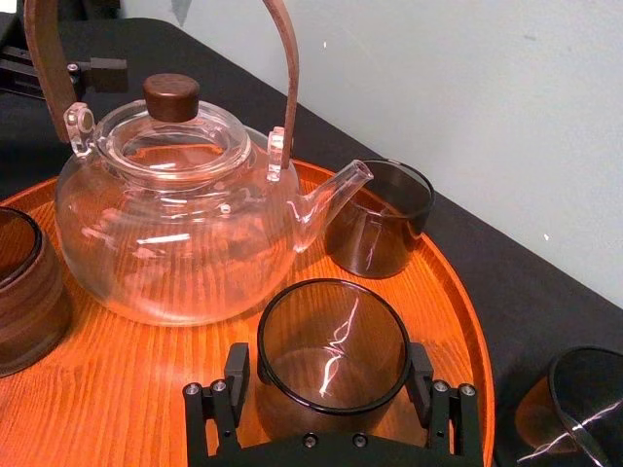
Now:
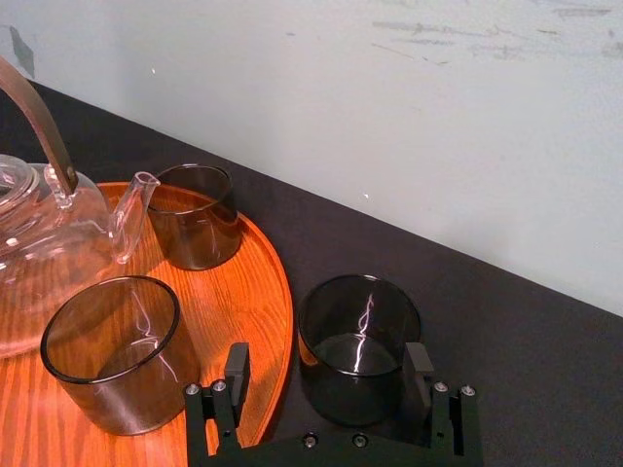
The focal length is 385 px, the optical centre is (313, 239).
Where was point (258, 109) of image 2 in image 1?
[443, 111]
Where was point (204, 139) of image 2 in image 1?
[358, 128]
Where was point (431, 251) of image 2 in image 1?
out of view
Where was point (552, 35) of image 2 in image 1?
out of view
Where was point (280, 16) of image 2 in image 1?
[525, 14]
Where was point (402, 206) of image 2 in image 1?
[595, 262]
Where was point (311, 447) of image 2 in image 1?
on the gripper
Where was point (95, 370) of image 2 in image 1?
hidden
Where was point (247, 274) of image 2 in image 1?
[420, 297]
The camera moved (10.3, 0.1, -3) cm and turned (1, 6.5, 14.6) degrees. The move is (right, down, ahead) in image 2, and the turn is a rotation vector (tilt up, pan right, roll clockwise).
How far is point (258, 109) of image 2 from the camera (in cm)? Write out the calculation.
In image 1: (443, 111)
Lens distortion: small
Without the rotation = (443, 111) rotated by (-1, -6.5, -14.6) degrees = (362, 99)
Parallax in x = 362 − 258 = 104 px
Pixels from centre = 362 − 313 = 49 px
Depth = (focal length × move right − pixels from centre × move ahead) / parallax = (385 × 10.3 − 49 × (-3)) / 104 = (3965.5 − (-147)) / 104 = 4112.5 / 104 = 39.5 cm
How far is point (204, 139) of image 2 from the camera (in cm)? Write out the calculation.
In image 1: (358, 128)
Lens distortion: small
Without the rotation = (358, 128) rotated by (-1, -6.5, -14.6) degrees = (286, 133)
Parallax in x = 286 − 204 = 82 px
Pixels from centre = 286 − 313 = -27 px
Depth = (focal length × move right − pixels from centre × move ahead) / parallax = (385 × 10.3 − (-27) × (-3)) / 82 = (3965.5 − 81) / 82 = 3884.5 / 82 = 47.4 cm
